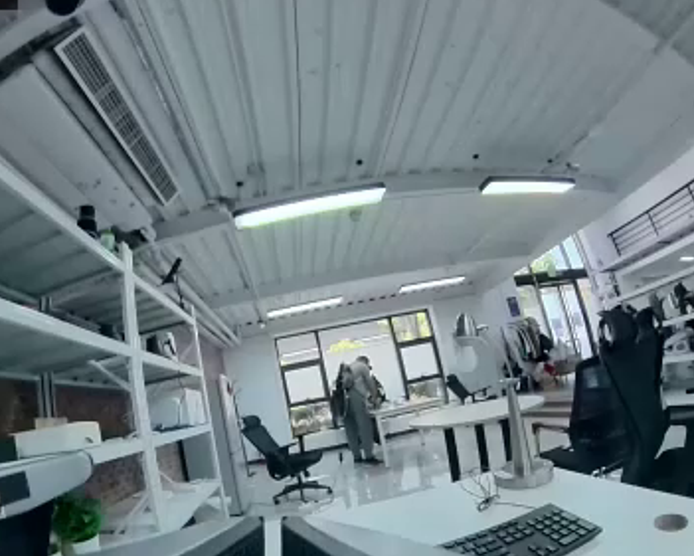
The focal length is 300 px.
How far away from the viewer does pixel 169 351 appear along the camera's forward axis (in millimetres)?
1592

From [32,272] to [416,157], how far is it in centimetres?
289.8

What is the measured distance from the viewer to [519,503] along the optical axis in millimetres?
507

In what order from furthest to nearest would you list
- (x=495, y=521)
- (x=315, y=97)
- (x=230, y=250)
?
(x=230, y=250)
(x=315, y=97)
(x=495, y=521)

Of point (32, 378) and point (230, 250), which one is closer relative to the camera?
point (32, 378)

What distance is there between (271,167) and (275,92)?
67.6 cm

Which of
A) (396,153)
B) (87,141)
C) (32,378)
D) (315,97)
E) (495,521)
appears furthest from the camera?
(396,153)

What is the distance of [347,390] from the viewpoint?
3811 millimetres

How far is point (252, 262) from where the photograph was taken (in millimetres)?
3697

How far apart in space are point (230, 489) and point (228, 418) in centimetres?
73.8

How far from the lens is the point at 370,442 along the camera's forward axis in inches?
146.03

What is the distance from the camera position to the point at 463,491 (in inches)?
24.66

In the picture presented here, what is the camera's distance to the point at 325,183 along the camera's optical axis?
2.800 metres

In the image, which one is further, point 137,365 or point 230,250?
point 230,250

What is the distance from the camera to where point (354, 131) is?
234.9cm

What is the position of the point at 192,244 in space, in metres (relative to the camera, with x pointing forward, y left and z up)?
(2.930, 1.571, 0.419)

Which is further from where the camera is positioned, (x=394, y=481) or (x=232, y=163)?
(x=394, y=481)

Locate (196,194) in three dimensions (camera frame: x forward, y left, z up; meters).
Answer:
(2.363, 1.206, 0.754)

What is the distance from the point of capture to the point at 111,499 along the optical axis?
115.3cm

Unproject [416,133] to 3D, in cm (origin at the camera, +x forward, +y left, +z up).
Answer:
(252.6, -58.0, 117.8)

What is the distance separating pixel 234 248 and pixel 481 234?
137.95 inches

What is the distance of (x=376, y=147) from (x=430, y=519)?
2.583 meters

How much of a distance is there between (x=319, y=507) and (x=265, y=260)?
9.571 feet
